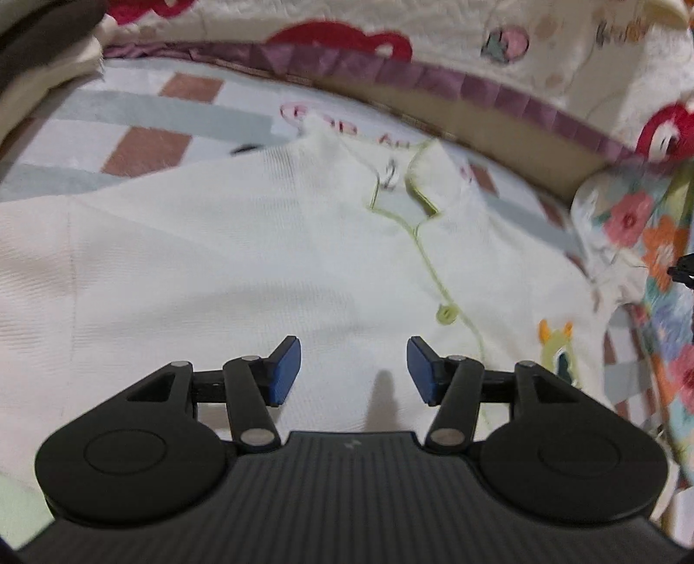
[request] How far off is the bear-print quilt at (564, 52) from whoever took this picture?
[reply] 13.6 inches
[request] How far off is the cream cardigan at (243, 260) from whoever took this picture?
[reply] 8.3 inches
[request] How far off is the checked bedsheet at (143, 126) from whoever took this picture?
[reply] 10.2 inches
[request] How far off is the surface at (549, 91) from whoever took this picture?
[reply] 16.0 inches
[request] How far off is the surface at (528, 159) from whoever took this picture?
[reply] 21.0 inches
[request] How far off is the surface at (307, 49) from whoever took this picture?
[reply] 14.7 inches
